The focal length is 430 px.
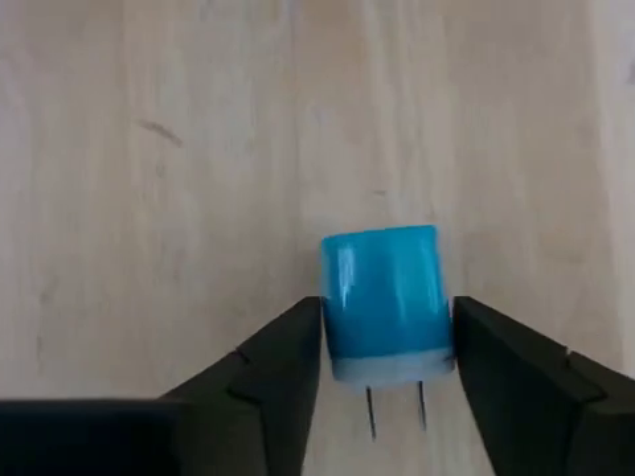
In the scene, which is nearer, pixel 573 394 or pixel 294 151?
pixel 573 394

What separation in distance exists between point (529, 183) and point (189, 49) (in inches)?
4.15

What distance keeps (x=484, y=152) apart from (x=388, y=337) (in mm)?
66

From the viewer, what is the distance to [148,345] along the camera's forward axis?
119 mm

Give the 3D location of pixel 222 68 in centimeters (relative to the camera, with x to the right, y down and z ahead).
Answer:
(-2.6, -4.8, 12.4)

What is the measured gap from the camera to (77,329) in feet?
0.389

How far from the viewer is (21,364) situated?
0.118 metres

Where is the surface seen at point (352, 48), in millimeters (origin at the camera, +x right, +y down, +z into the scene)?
(10, -55, 125)

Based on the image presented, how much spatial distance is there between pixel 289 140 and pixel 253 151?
1.0 cm

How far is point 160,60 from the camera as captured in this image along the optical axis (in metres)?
0.123

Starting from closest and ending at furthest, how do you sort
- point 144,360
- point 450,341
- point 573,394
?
point 573,394
point 450,341
point 144,360

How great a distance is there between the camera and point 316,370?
0.311 ft

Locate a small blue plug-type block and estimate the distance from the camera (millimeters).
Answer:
(380,303), 93 millimeters

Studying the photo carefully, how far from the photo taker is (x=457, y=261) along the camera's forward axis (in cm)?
12.1

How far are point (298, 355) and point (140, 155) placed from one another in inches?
3.04

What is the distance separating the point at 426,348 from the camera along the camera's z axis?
0.303 ft

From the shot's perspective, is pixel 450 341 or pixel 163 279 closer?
pixel 450 341

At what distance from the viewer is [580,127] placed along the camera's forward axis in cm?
12.4
